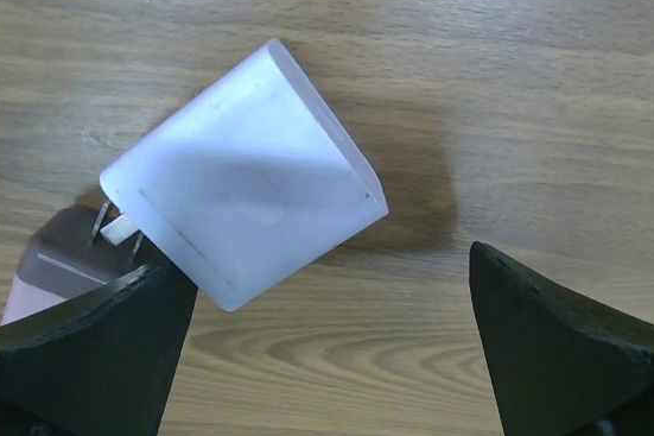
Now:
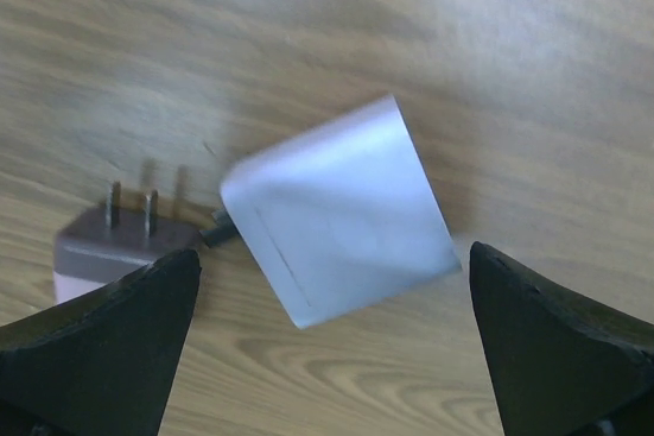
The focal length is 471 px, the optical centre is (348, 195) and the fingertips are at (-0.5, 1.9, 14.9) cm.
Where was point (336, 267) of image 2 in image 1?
[247, 239]
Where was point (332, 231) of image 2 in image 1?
[229, 199]
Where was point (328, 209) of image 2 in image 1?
[218, 176]
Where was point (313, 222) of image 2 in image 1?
[207, 193]
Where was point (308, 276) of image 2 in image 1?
[218, 254]
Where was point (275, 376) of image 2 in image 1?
[242, 367]
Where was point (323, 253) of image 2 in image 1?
[227, 226]
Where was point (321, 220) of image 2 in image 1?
[212, 189]
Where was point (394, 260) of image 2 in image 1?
[310, 219]
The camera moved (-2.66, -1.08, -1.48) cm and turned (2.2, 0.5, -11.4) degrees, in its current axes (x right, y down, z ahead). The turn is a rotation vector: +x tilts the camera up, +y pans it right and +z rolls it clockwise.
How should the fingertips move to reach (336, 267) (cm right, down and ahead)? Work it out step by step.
Same point in image 1: (247, 239)
Lens distortion: small
Without the rotation = (247, 239) rotated by (-2.2, -0.5, 11.4) degrees = (234, 236)
Shift in x = 234 - 336 = -102 px
Pixels from centre = 234 - 348 = -114 px
Depth = (focal length * move right - pixels from centre * move ahead) / shift = (471 * (-2.66) - (-114) * (-1.48)) / (-102) = (-1252.86 - 168.72) / (-102) = -1421.58 / (-102) = 13.9 cm
Right of the camera = (x - centre x) * depth / focal length = (336 - 348) * 13.9 / 471 = -0.4 cm
Down from the camera = (y - centre y) * depth / focal length = (267 - 195) * 13.9 / 471 = 2.1 cm
Offset = (right, down, depth) - fingertips = (-0.4, 2.1, 13.9) - (-0.5, 1.9, 14.9) = (0.1, 0.2, -1.0) cm
Between the fingers? yes
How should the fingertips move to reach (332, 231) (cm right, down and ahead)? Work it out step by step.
Same point in image 1: (229, 199)
Lens distortion: small
Without the rotation = (229, 199) rotated by (-2.2, -0.5, 11.4) degrees = (224, 193)
Shift in x = 224 - 332 = -108 px
Pixels from centre = 224 - 348 = -124 px
Depth = (focal length * move right - pixels from centre * move ahead) / shift = (471 * (-2.66) - (-124) * (-1.48)) / (-108) = (-1252.86 - 183.52) / (-108) = -1436.38 / (-108) = 13.3 cm
Right of the camera = (x - centre x) * depth / focal length = (332 - 348) * 13.3 / 471 = -0.5 cm
Down from the camera = (y - centre y) * depth / focal length = (231 - 195) * 13.3 / 471 = 1.0 cm
Offset = (right, down, depth) - fingertips = (-0.5, 1.0, 13.3) - (-0.5, 1.9, 14.9) = (0.0, -0.9, -1.6) cm
Between the fingers? no
